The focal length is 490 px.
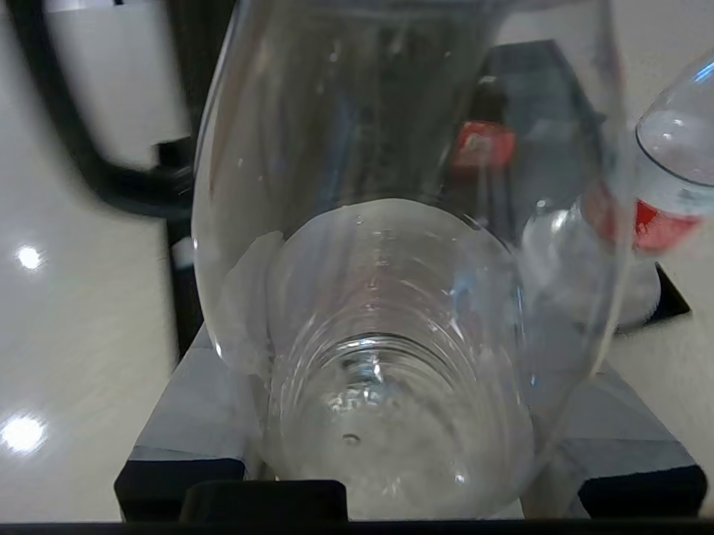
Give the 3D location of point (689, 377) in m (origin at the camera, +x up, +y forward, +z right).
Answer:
(-0.082, 0.367, 0.245)

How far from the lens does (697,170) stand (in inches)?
11.00

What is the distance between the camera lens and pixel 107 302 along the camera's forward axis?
35.0 centimetres

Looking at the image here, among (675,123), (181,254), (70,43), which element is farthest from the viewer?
(70,43)

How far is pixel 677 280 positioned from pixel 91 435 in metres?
0.46

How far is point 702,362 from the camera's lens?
1.230ft

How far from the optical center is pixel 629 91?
54.4cm

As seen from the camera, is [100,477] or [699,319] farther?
[699,319]

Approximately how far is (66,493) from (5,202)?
24.9 cm

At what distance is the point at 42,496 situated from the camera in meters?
0.28

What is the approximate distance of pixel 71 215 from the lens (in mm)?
388

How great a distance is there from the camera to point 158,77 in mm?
486

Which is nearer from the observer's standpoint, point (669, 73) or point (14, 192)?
point (14, 192)

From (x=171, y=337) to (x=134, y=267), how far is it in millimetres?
70

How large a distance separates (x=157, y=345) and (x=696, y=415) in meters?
0.39

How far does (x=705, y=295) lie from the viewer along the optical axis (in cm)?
40.8

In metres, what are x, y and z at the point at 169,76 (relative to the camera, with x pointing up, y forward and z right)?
(0.196, 0.488, -0.193)

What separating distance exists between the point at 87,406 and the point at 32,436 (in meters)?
0.04

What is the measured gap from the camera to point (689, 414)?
1.152ft

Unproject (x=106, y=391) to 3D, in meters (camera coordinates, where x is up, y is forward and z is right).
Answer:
(-0.084, 0.316, -0.169)

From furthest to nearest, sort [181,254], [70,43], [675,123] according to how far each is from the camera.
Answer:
[70,43], [181,254], [675,123]

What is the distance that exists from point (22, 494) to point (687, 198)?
16.97 inches
